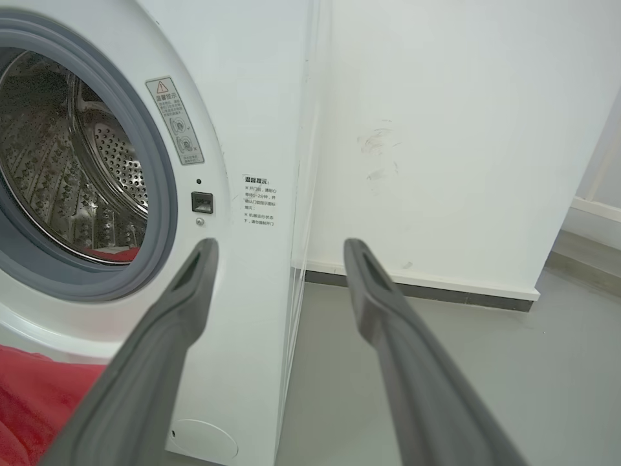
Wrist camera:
Q: Which is the closer of the two, the spot at pixel column 229, row 239 or the spot at pixel column 374, row 114?
A: The spot at pixel column 229, row 239 sits closer.
Q: Taking 18cm as the threshold, is the spot at pixel column 276, row 246 beyond it from the camera? Return a boolean.
A: true
Q: How far does the camera sit from the spot at pixel column 193, row 238? Round it.
A: Around 34cm.
Q: Does the camera see the spot at pixel column 442, row 301 at a greater distance than the spot at pixel column 358, row 95? Return a boolean.
A: true
Q: Tell me the distance between the camera and the spot at pixel column 574, row 446. Round it.
A: The depth is 64cm.
Q: I'd like to know the distance between the spot at pixel column 229, row 239 and the spot at pixel column 442, row 301. Round it.
A: Around 89cm, point to point.
